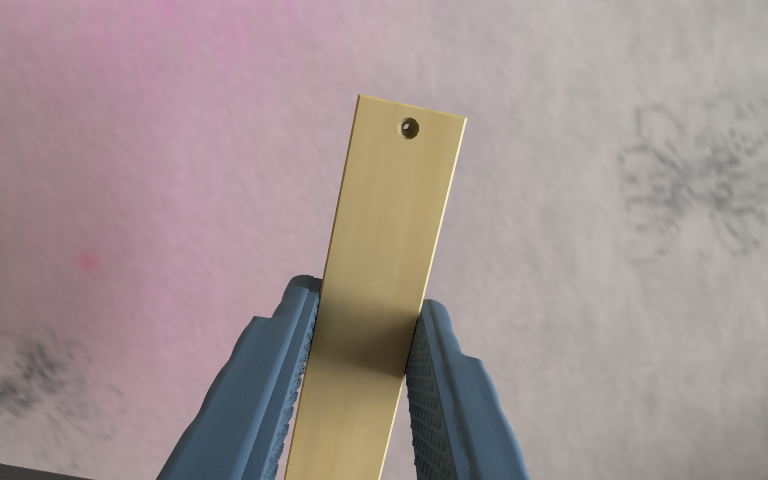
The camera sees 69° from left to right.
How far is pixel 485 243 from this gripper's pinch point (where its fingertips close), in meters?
0.08

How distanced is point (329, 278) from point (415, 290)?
1.12 inches

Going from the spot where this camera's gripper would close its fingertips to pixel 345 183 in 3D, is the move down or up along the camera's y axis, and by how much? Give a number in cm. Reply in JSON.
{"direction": "up", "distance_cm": 4.6}

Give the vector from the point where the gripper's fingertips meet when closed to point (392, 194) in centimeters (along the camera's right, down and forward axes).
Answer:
(1.0, -4.3, -2.8)

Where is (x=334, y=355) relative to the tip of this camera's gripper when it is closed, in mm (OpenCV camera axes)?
(-9, 10, -15)

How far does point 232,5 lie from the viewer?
0.23 m

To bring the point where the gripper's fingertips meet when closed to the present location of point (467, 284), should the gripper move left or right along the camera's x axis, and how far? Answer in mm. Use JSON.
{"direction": "right", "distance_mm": 46}

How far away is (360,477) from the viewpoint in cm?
20.3

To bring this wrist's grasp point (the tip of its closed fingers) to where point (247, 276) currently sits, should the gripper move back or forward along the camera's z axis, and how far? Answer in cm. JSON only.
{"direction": "forward", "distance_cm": 5.1}

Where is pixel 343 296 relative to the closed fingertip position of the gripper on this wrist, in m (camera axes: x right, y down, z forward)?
(-0.006, -0.010, -0.020)

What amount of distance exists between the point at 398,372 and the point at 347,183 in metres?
0.07

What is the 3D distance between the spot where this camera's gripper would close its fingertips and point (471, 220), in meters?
0.08

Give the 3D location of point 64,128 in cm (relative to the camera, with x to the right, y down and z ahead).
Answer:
(-13.5, -4.7, 23.9)

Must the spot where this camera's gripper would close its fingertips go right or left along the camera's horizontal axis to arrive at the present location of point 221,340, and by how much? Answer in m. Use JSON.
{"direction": "left", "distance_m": 0.069}

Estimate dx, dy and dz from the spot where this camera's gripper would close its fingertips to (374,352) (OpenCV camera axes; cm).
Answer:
(0.4, 0.9, -1.5)

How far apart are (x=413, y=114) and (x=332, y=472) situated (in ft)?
0.42

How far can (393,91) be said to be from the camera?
0.782ft

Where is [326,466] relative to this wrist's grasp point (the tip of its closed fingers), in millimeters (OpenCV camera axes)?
(-13, 52, -5)

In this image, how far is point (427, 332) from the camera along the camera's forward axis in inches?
6.82

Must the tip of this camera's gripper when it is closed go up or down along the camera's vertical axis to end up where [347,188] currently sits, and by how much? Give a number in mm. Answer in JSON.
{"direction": "up", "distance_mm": 45}
